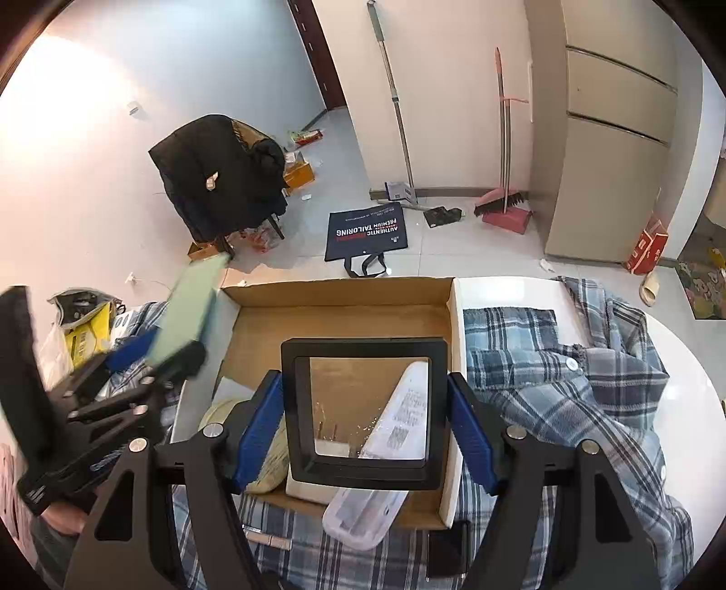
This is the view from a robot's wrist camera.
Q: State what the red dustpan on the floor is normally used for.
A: Collecting swept-up dirt
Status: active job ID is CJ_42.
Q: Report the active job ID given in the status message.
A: The active job ID is CJ_42.
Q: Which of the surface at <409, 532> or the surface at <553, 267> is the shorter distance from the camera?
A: the surface at <409, 532>
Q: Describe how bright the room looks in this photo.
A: The room is brightly lit, with a strong glare on the wall at the upper left.
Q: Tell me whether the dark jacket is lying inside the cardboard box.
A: No, the dark jacket is draped over something by the wall.
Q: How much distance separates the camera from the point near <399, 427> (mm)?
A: roughly 169 mm
